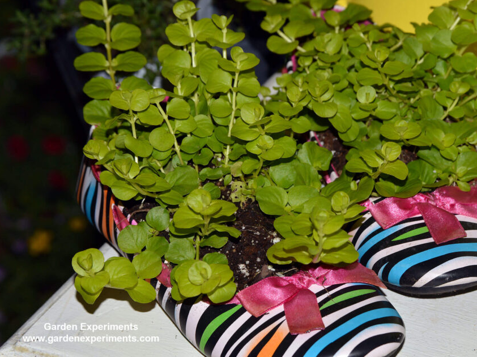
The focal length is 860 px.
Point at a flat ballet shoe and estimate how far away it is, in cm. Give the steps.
Location: (269, 328)
Edges: (79, 201), (392, 354)
Size in the image = √((392 − 79)² + (354 − 201)²) = 348 px
Physical size ≈ 17.0 cm
Distance from the camera = focal length × physical size ÷ size in the image = 860 × 17.0 ÷ 348 = 42.0 cm
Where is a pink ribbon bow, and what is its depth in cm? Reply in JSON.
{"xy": [442, 211], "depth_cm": 45.6}
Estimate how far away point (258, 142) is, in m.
0.432
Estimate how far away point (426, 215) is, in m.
0.457
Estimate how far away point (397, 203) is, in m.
0.462
